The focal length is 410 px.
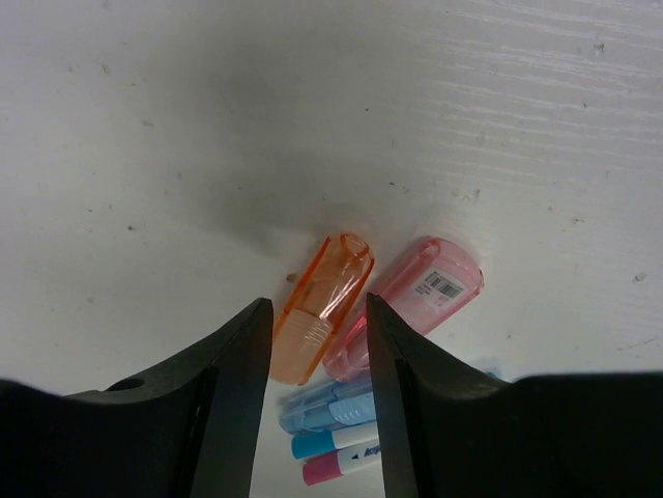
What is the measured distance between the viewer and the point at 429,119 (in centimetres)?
12.6

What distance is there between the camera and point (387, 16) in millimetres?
112

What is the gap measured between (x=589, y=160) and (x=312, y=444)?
7.47 inches

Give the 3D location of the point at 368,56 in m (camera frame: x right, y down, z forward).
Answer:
(0.010, -0.057, 0.119)

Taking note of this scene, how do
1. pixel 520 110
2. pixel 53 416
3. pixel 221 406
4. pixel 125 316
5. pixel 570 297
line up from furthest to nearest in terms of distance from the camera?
pixel 125 316 > pixel 570 297 > pixel 520 110 > pixel 221 406 > pixel 53 416

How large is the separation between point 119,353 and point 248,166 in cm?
14.0

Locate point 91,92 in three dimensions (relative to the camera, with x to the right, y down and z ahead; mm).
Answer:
(-83, -54, 138)

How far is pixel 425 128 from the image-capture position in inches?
5.04

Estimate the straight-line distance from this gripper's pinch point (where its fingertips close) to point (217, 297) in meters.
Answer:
0.058

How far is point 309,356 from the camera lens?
0.181 metres

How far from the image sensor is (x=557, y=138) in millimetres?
123

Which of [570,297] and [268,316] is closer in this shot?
[268,316]

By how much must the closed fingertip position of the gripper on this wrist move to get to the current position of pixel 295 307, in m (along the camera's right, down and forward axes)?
(-0.010, 0.003, 0.016)

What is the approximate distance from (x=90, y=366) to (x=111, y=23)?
0.185 metres

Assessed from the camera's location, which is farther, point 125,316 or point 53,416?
point 125,316

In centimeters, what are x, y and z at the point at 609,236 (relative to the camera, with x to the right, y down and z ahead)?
(9.4, -0.5, 13.8)

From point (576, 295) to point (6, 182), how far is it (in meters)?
0.230

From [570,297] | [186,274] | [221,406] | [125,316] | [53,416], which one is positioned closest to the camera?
[53,416]

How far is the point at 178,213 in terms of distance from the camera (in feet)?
0.527

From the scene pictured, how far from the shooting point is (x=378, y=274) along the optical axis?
161mm

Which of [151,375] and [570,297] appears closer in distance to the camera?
[151,375]

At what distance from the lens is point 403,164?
0.136 m

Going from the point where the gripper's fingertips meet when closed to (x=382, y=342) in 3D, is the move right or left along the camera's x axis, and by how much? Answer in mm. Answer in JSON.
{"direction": "right", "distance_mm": 17}

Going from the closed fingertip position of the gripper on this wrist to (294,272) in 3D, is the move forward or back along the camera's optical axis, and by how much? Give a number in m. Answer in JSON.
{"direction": "forward", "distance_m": 0.019}

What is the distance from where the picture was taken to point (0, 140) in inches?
6.09

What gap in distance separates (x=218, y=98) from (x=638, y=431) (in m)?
0.135

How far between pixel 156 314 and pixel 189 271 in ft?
0.120
